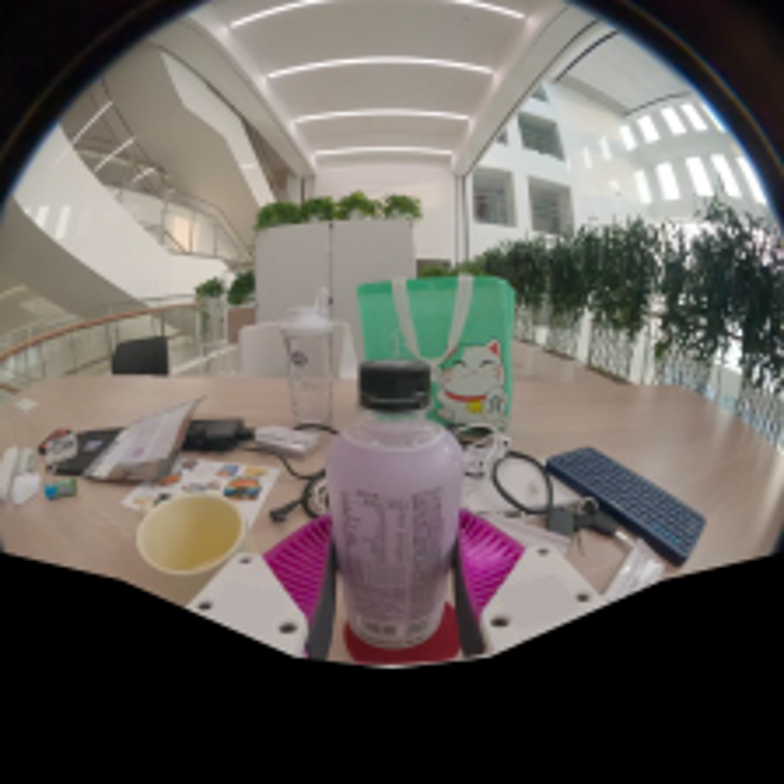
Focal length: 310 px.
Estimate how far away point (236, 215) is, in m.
4.90
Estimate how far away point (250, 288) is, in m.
2.90
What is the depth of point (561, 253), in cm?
289.4
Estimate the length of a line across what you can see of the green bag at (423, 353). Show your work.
True size ~ 24.3 cm
Opposite edges: (365, 353), (509, 353)
Size in the image = 509 - 365 = 144 px
